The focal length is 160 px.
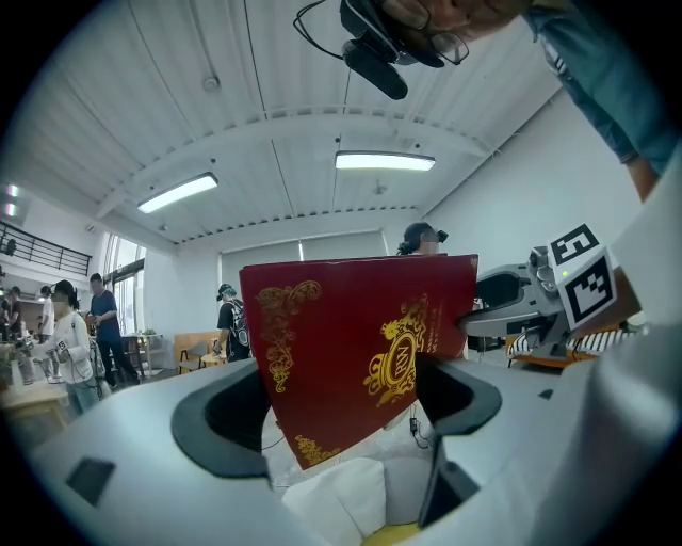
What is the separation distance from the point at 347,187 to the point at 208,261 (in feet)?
9.737

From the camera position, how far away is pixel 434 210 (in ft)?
9.529

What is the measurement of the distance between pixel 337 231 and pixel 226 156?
85.04 inches

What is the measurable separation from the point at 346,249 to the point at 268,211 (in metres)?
1.619

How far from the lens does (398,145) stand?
62.24 inches

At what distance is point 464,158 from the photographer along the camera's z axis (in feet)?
5.647

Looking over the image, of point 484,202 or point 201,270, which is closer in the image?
point 484,202

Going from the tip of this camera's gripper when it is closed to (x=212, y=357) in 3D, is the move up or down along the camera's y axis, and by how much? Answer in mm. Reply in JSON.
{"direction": "down", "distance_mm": 986}

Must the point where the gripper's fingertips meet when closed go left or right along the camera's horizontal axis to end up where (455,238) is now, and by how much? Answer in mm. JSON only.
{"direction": "right", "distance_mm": 2039}

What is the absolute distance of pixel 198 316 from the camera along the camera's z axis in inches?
96.33

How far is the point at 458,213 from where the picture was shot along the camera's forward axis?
2.359 metres

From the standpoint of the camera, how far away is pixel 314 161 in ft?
5.622

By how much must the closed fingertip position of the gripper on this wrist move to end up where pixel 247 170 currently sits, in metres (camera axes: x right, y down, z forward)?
(-1.155, -1.337, 1.461)

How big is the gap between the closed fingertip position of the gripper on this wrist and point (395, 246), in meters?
3.296

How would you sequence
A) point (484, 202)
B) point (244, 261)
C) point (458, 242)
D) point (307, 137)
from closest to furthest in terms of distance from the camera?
point (307, 137) < point (484, 202) < point (458, 242) < point (244, 261)

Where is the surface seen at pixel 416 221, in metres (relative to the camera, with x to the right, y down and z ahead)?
(1.611, -1.211, 3.264)

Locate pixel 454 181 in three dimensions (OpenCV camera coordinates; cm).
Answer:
(184.3, -156.2, 212.2)

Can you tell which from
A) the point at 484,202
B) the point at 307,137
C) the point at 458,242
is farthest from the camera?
the point at 458,242

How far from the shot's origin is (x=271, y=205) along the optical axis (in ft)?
7.780

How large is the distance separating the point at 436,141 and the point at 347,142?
3.271 ft

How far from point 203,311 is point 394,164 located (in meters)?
3.889

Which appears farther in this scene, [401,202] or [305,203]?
[401,202]

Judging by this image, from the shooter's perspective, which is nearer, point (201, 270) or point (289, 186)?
point (289, 186)

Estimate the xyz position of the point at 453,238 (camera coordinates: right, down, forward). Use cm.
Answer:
(203.9, -70.0, 259.4)

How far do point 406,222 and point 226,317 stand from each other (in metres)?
3.544

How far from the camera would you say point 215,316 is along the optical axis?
2.530 m

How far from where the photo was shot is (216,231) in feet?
8.754
